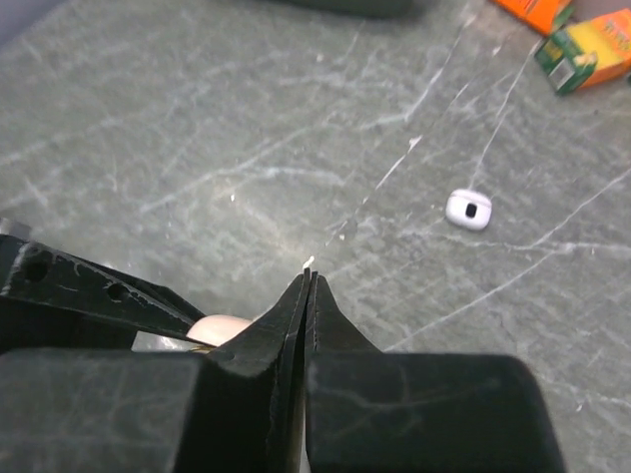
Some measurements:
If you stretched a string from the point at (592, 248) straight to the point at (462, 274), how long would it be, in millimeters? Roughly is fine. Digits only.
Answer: 173
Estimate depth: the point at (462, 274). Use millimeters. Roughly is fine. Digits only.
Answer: 467
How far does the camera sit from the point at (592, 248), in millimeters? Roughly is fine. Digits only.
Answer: 479
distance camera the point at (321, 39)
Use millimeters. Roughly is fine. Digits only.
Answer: 550
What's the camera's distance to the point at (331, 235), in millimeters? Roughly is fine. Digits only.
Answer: 477
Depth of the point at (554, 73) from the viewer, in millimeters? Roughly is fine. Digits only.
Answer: 525
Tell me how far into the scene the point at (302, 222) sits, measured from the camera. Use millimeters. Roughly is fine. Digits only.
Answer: 481
